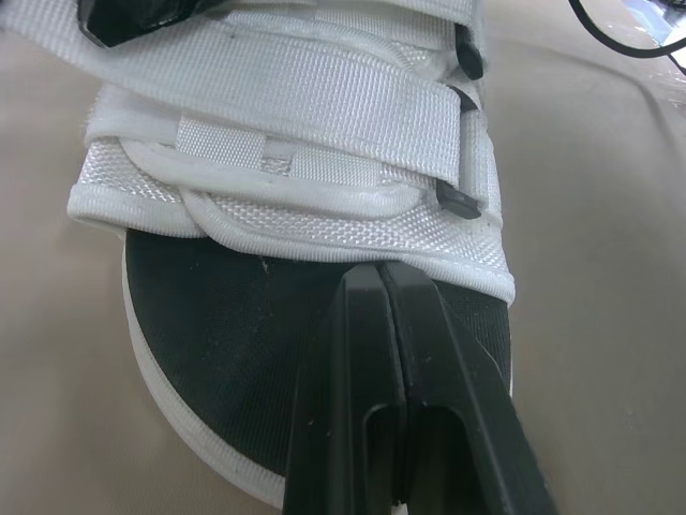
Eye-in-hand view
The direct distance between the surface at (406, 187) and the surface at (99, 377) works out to 0.09 m.
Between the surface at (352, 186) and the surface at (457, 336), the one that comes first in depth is the surface at (457, 336).
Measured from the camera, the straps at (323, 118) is 0.10 m away.
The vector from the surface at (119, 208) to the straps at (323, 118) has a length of 0.05 m.
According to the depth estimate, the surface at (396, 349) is 0.06 m from the camera.
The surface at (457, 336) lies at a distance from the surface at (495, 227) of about 0.06 m.
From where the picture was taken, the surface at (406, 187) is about 0.10 m away.
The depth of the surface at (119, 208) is 0.10 m.
